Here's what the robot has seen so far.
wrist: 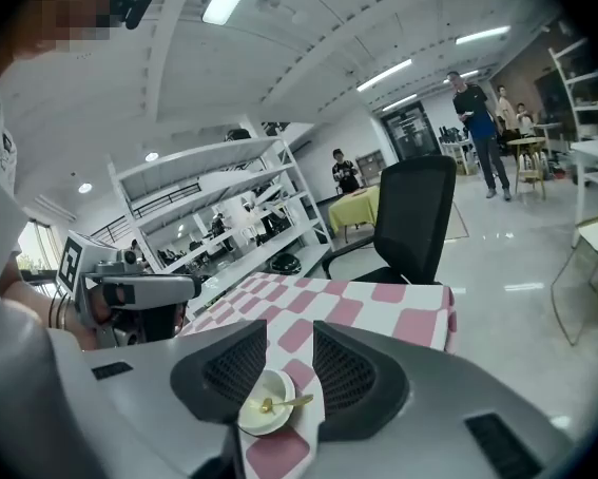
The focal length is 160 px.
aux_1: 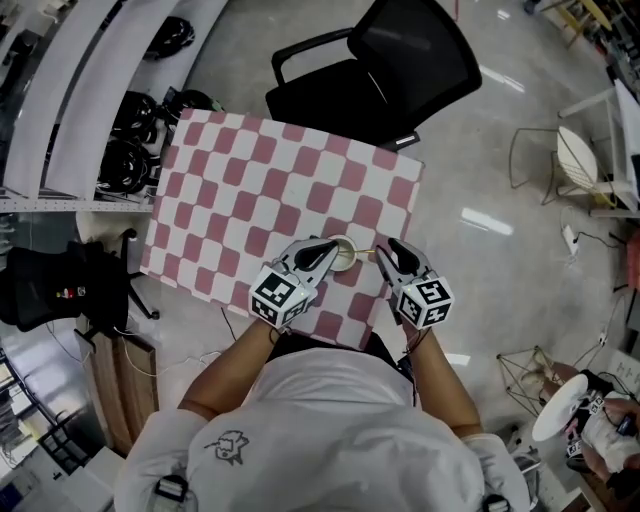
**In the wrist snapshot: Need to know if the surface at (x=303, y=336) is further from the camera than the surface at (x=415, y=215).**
No.

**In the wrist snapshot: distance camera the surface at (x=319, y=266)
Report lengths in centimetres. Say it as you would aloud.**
Two hundred twenty centimetres.

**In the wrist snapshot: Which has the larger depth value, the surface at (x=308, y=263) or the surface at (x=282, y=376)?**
The surface at (x=308, y=263).

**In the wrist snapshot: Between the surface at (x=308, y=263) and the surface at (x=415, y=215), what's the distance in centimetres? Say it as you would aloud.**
One hundred sixty-eight centimetres.

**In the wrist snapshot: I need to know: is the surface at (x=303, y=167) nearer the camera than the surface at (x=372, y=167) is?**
No.

